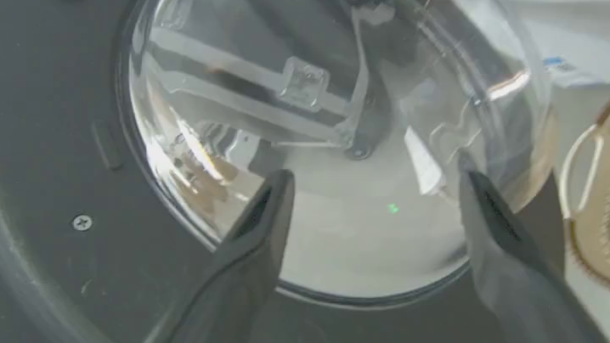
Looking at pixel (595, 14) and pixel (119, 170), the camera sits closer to pixel (119, 170).
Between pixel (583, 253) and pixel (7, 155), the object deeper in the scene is pixel (583, 253).
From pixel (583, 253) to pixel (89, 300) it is 52.4 cm.
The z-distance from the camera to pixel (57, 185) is 24.7 cm.
